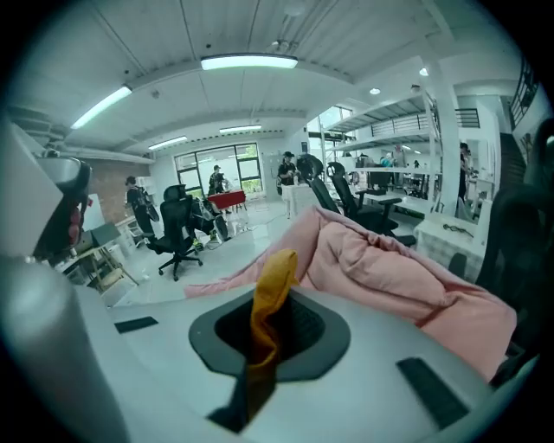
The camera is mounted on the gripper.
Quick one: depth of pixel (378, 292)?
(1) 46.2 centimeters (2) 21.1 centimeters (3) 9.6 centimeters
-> 2
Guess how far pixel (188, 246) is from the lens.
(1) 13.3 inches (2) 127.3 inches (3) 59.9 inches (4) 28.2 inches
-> 3
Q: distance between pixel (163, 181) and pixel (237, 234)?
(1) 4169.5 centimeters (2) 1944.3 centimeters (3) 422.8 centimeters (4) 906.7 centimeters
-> 3
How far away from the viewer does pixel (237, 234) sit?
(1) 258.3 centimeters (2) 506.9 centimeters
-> 1
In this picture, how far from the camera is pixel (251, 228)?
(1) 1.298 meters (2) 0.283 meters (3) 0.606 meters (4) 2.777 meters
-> 4
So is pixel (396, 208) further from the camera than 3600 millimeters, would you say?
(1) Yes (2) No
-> 2
